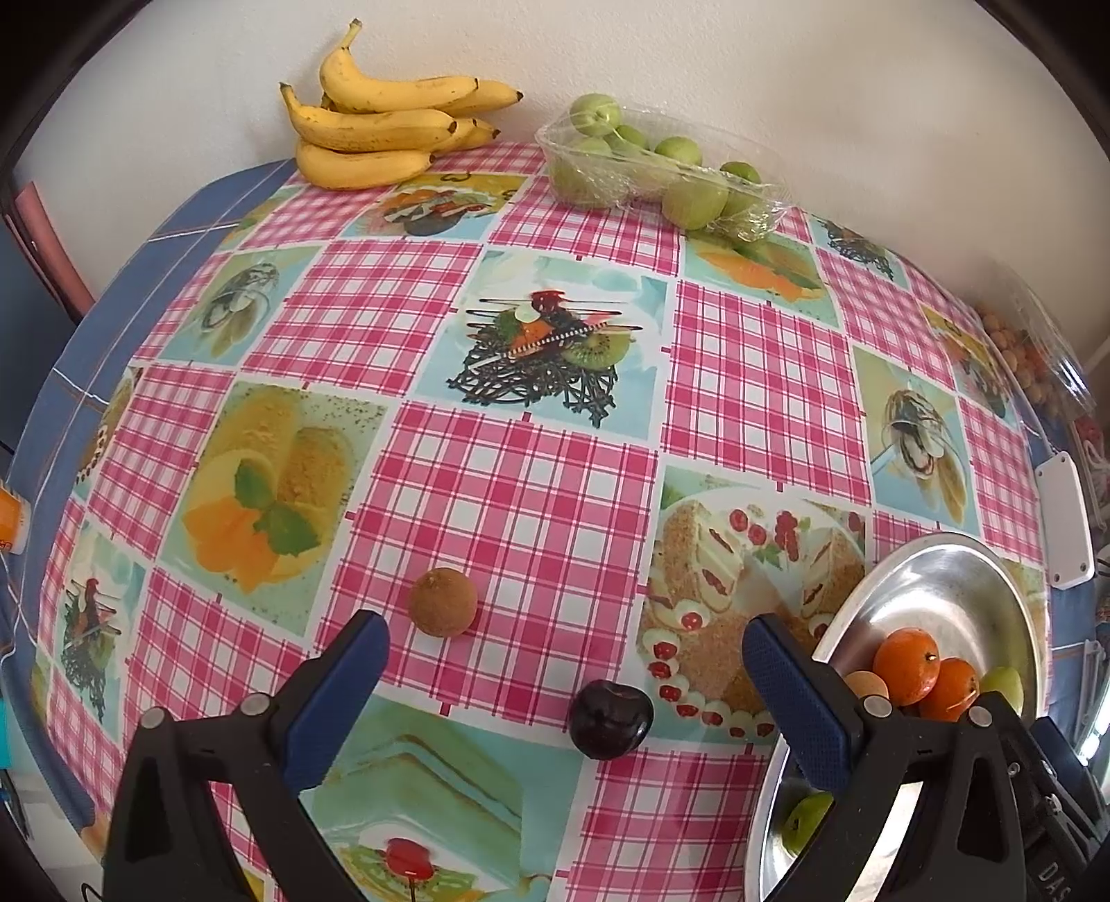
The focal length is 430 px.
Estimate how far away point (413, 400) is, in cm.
19.3
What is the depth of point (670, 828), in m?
0.125
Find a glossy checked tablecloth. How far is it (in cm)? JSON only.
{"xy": [521, 500], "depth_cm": 17.6}
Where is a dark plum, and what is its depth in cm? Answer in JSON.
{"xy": [611, 718], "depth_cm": 12.5}
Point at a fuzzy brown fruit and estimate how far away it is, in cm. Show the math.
Pixel: (442, 600)
Endpoints: (409, 591), (476, 613)
Size in pixels = √((476 − 409)² + (613 − 591)²) = 71 px
Physical size ≈ 2.5 cm
Distance = focal length × physical size / size in pixels = 430 × 2.5 / 71 = 15.1 cm
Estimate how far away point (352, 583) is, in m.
0.158
